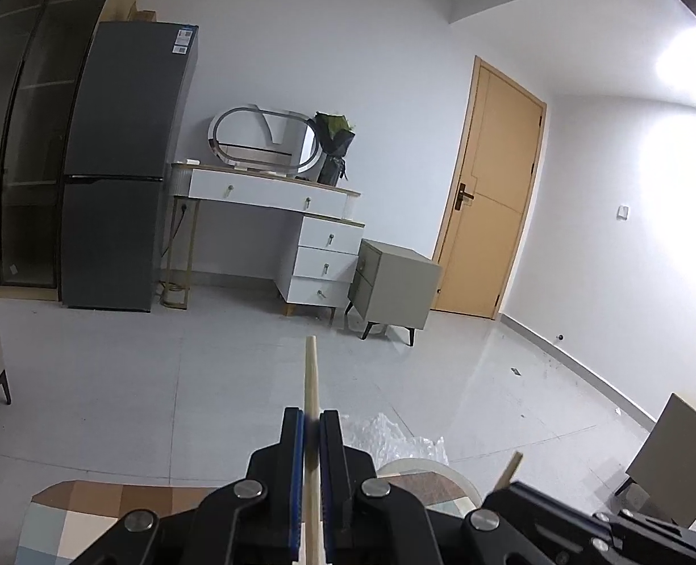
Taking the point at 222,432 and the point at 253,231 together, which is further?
the point at 253,231

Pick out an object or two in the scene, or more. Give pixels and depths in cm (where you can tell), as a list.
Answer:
- door (492, 192): 263.8 cm
- fridge (123, 187): 123.9 cm
- dressing table (287, 198): 162.2 cm
- pale wooden chopstick (310, 380)

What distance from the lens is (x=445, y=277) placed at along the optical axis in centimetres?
270.2

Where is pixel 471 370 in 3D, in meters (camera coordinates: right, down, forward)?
(0.685, 0.459, 1.803)

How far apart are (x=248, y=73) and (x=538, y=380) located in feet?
8.265

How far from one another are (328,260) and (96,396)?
1270mm

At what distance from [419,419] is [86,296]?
1.552 meters

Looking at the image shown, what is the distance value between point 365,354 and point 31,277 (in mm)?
1760

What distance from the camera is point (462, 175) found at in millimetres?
2480

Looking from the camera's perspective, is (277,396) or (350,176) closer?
(277,396)

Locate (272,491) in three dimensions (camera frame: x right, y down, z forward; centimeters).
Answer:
(-1.6, 4.6, 6.7)

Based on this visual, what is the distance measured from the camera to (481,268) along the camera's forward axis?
9.305ft

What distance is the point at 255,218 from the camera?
2046 millimetres

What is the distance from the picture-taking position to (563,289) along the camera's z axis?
98.66 inches

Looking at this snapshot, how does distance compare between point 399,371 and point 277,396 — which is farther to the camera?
point 399,371

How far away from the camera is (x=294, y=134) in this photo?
1.915 metres

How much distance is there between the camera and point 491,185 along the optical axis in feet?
8.579

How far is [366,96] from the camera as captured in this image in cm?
202.1
